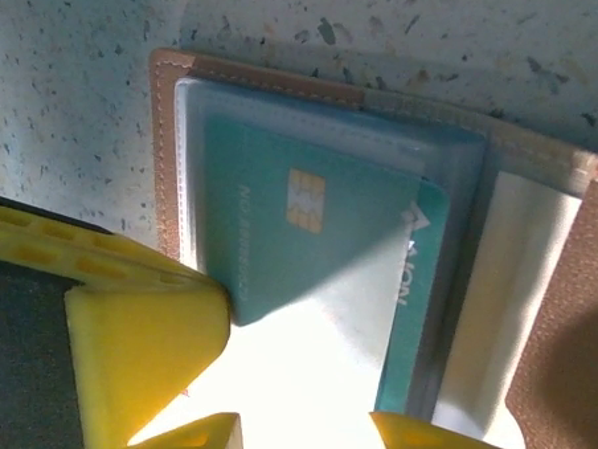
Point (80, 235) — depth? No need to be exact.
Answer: 0.12 metres
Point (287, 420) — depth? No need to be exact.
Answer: 0.12 metres
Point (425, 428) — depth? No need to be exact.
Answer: 0.08 metres
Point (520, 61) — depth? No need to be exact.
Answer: 0.08 metres
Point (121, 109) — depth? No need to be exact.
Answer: 0.15 metres
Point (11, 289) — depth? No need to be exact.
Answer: 0.08 metres
